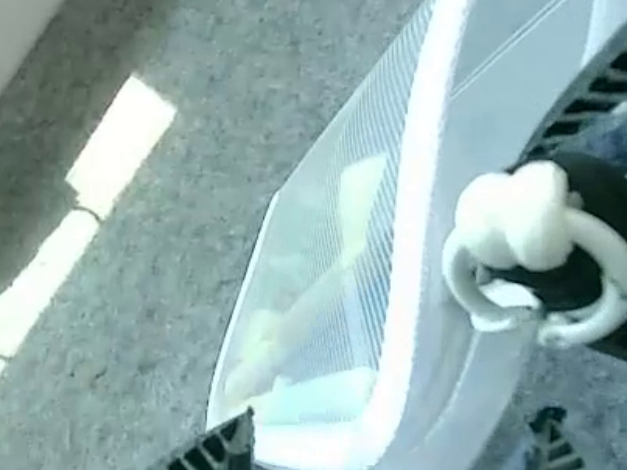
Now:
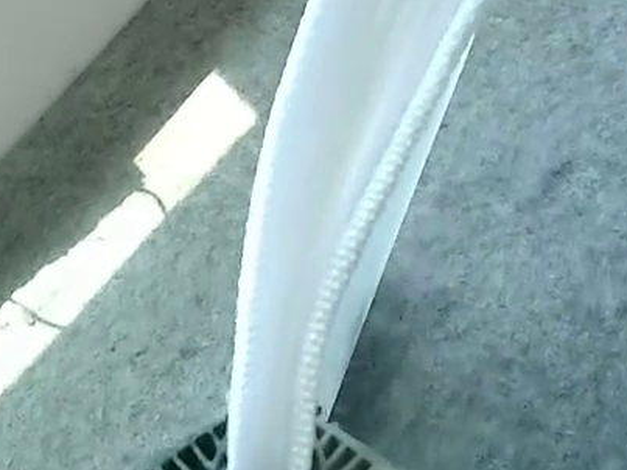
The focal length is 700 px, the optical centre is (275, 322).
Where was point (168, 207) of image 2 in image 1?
[106, 222]
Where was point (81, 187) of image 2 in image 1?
[16, 214]
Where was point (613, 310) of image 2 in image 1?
hidden
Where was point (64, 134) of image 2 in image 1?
out of view
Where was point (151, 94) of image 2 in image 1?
[72, 108]
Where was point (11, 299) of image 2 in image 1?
out of view
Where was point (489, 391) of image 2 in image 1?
hidden
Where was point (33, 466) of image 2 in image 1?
out of view
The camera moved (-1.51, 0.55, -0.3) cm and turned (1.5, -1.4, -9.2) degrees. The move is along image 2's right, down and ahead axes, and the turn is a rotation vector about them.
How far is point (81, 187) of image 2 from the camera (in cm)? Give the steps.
Match in image 1: (16, 214)
Lens distortion: small
With the camera's turn undone = (16, 214) rotated by (-1.5, 1.4, 9.2) degrees = (55, 195)
Disparity in x = 55 - 81 = -26 px
Pixels from centre = 55 - 275 = -220 px
Depth = (focal length × move right - pixels from centre × move ahead) / disparity = (700 × (-1.51) - (-220) × (-0.3)) / (-26) = (-1057 - 66) / (-26) = -1123 / (-26) = 43.2 cm
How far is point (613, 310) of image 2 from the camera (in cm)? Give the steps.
Match in image 1: hidden, so can't triangulate
Depth by eye ≈ 28.0 cm
